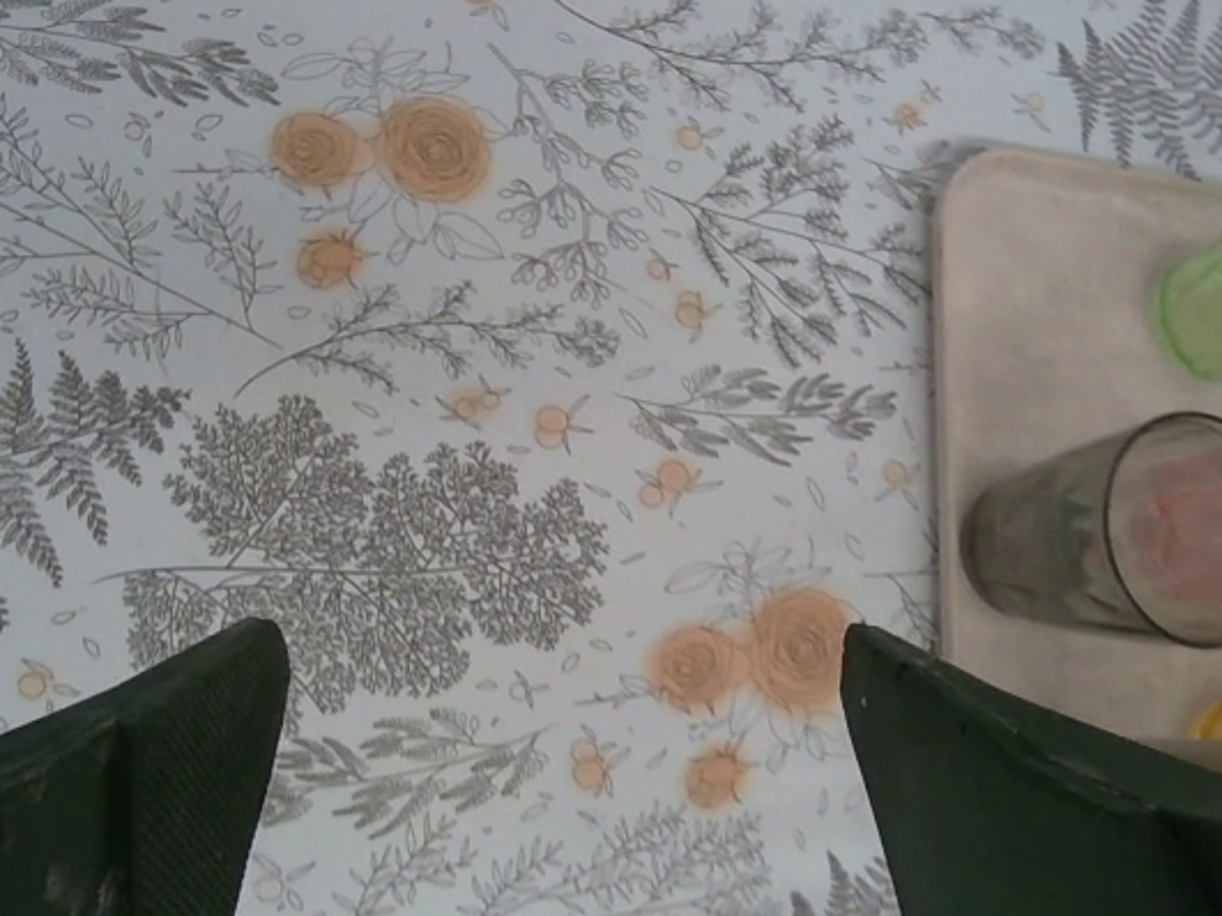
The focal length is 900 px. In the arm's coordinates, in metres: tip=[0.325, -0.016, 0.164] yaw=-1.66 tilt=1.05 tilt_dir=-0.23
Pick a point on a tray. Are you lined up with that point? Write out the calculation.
Tray: pixel (1045, 318)
Going straight down, the gripper lands at: (457, 656)
Offset right in the picture ≈ 0.235 m
Offset up in the picture ≈ 0.136 m
Picture right, in the arm's axes = (cos(yaw), sin(yaw)) = (cos(-1.66), sin(-1.66)) = (-0.089, -0.996)
Picture up, in the arm's axes = (-sin(yaw), cos(yaw)) = (0.996, -0.089)
Move = offset right × picture right + offset up × picture up = 0.235 × (-0.089, -0.996) + 0.136 × (0.996, -0.089) = (0.115, -0.246) m
New position = tip + move = (0.325, -0.016) + (0.115, -0.246) = (0.440, -0.262) m
Distance to move = √(0.115² + (-0.246)²) = 0.272 m
Lined up (within 0.02 m)? 0.272 ≥ 0.02, so no
